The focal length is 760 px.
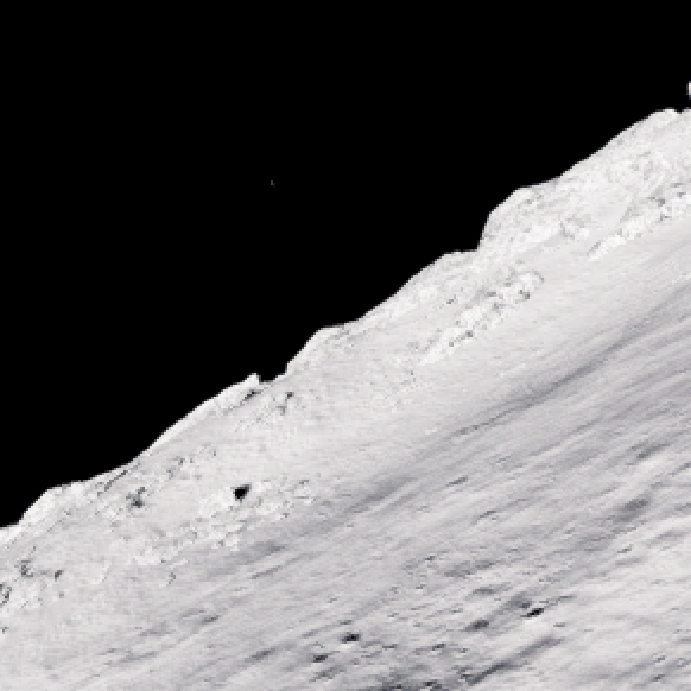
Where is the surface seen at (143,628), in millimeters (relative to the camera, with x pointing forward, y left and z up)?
(37486, 8987, -12896)

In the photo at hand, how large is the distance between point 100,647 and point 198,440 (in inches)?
962

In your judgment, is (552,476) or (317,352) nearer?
(552,476)

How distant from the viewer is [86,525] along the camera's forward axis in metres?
54.6

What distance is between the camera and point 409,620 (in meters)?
21.5

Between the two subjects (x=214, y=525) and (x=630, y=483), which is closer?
(x=630, y=483)

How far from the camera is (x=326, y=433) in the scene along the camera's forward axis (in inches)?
2088

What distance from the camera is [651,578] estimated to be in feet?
53.8

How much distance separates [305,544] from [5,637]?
18993mm

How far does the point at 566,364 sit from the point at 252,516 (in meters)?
19.9

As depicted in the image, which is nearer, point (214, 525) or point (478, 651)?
point (478, 651)

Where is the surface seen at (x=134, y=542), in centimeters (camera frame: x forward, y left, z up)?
(4831, 1223, -1161)

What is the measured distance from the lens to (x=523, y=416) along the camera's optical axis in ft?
119

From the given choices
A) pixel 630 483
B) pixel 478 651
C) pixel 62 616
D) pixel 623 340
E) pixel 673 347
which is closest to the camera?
pixel 478 651

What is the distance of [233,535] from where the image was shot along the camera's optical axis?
142 ft

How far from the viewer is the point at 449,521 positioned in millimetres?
27081

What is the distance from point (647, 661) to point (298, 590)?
17.3m

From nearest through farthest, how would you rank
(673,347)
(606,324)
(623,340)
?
(673,347), (623,340), (606,324)

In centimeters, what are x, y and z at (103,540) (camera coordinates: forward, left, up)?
(5043, 1459, -1191)

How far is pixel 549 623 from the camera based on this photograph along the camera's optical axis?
1731 centimetres

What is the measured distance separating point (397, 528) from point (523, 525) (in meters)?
7.71

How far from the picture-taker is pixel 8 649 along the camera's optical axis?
4279 cm

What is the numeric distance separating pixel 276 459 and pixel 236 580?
51.4 feet
